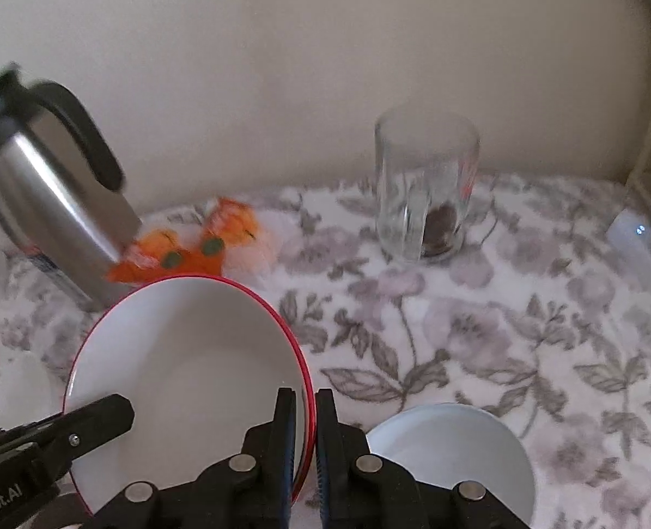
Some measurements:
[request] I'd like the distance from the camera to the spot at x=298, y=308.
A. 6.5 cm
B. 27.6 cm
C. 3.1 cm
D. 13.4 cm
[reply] B
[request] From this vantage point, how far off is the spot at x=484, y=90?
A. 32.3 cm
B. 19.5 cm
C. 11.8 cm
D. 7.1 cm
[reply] A
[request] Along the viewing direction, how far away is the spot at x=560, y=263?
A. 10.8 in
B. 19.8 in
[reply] A
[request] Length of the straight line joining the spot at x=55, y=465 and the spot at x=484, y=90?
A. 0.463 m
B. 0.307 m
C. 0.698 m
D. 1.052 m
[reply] A
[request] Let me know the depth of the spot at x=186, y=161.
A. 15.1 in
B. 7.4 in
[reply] A
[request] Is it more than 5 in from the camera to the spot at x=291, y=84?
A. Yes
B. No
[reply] A
